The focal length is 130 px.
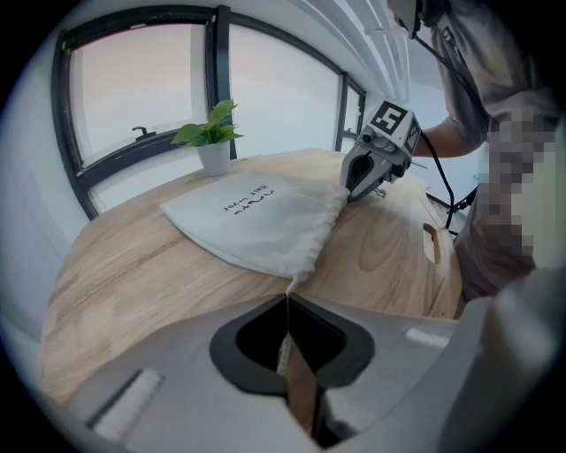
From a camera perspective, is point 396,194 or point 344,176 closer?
point 344,176

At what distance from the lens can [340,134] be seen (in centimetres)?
159.2

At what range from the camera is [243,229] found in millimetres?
171

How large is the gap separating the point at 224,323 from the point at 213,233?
0.13 metres

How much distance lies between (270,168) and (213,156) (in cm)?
18.4

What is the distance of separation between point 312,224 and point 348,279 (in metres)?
0.08

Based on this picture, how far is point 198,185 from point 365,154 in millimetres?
394

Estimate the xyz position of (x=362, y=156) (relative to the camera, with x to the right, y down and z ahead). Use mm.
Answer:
(156, -145, 220)

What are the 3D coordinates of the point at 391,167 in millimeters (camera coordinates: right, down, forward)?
(194, -111, 187)

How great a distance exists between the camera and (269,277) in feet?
0.40

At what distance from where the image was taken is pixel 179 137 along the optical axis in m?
0.27

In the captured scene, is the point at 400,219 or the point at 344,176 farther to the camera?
the point at 344,176

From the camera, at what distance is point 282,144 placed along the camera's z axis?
42.02 inches

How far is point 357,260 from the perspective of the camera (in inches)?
5.37

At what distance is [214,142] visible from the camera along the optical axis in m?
0.34

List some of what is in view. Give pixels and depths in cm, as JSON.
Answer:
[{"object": "bag", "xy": [257, 218], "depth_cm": 19.1}, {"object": "potted green plant", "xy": [212, 146], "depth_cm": 33.9}]

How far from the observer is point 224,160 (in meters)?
0.38

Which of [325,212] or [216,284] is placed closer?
[216,284]
